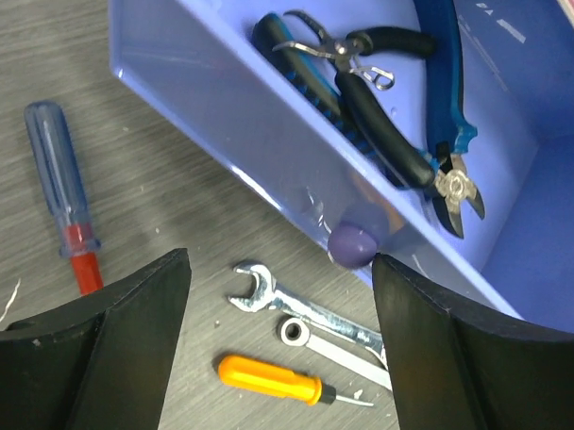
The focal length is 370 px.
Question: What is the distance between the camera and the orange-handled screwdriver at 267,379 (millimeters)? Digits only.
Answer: 236

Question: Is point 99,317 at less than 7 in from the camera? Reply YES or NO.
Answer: YES.

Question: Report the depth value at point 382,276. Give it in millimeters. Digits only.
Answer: 132

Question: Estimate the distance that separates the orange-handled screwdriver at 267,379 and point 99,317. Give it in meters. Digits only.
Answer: 0.179

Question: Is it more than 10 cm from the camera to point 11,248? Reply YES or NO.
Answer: YES.

